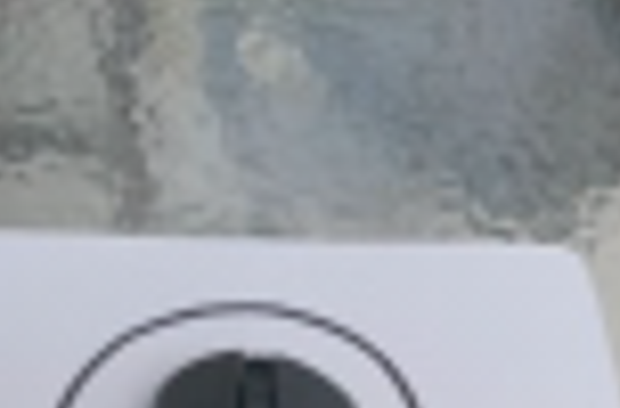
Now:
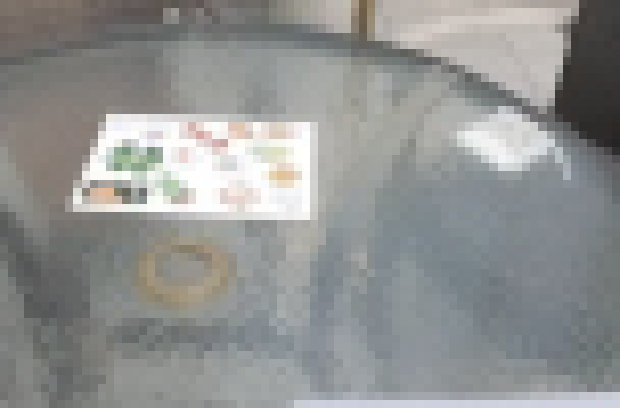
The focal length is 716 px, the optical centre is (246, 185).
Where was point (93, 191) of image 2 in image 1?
out of view
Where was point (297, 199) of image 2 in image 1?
out of view
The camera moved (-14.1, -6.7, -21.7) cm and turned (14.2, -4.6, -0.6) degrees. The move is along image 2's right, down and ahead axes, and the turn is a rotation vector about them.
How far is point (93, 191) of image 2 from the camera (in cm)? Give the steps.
Same point in image 1: out of view, so can't triangulate
Depth by eye ≈ 64.9 cm
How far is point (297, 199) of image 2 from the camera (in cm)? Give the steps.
Same point in image 1: out of view, so can't triangulate
Depth by eye ≈ 64.3 cm
